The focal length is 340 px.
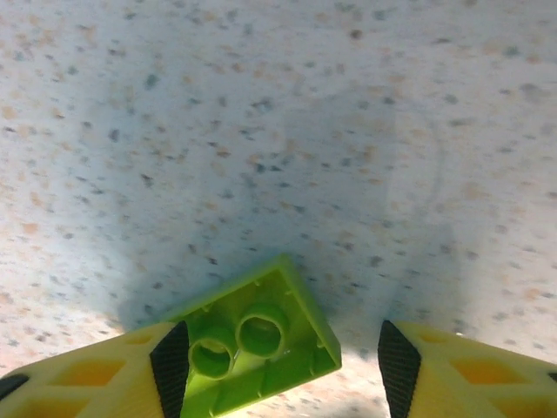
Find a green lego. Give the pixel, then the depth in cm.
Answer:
[252,348], 9.3 cm

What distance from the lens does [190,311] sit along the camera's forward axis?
96 mm

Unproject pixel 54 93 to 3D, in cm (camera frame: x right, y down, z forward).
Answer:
(-6.4, -3.4, 9.6)

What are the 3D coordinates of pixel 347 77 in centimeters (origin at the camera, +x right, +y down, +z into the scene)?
(1.7, -3.3, 8.3)

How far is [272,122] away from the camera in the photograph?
8.8cm

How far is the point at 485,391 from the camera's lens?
5.7cm

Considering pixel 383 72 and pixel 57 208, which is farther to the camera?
pixel 57 208

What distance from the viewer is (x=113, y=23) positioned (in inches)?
3.50

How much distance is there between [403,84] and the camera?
0.082m

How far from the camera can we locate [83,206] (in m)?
0.102

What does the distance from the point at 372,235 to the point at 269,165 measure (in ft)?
0.109

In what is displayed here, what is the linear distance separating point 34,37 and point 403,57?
9.9 cm

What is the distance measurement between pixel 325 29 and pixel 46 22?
0.247ft

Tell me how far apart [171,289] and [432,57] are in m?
0.094

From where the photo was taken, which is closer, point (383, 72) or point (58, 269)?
point (383, 72)

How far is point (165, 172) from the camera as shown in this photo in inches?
3.76

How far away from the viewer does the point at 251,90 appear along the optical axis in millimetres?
87
